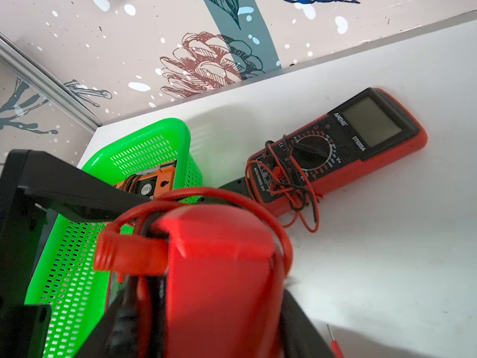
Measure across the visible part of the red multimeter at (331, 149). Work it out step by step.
Actual size ~ 8.3 cm
Opposite edges: (316, 120), (348, 183)
Apparent size = sqrt((348 - 316)**2 + (183 - 120)**2) = 71 px
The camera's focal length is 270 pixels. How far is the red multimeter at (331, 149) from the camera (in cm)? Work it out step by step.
Distance = focal length * actual size / apparent size = 270 * 8.3 / 71 = 31.6 cm
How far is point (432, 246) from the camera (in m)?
0.241
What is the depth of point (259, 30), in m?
0.489
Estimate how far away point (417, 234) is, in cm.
25.1
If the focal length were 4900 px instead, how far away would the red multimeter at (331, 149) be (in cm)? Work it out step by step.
Distance = focal length * actual size / apparent size = 4900 * 8.3 / 71 = 572.8 cm
